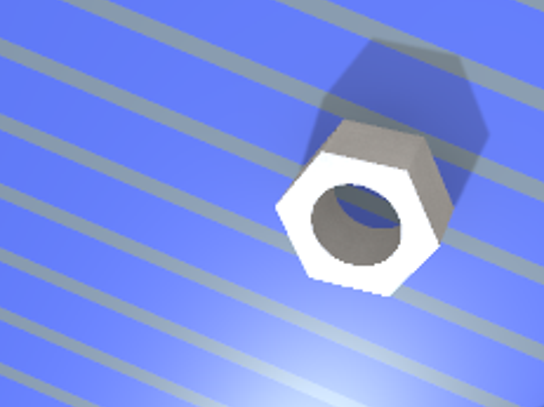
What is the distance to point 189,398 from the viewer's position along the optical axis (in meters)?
0.355

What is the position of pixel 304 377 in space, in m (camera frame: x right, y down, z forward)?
(0.010, 0.054, 0.334)

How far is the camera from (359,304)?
0.314 metres

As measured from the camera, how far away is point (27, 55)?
31.1cm

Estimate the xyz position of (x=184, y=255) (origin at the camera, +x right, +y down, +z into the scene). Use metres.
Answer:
(-0.026, 0.016, 0.327)

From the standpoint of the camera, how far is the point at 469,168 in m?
0.280

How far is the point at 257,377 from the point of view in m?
0.341

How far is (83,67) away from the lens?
307 mm

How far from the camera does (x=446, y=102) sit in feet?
0.898

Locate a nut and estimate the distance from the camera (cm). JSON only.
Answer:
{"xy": [352, 241], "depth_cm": 29.2}

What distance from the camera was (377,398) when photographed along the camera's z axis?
32.8 cm
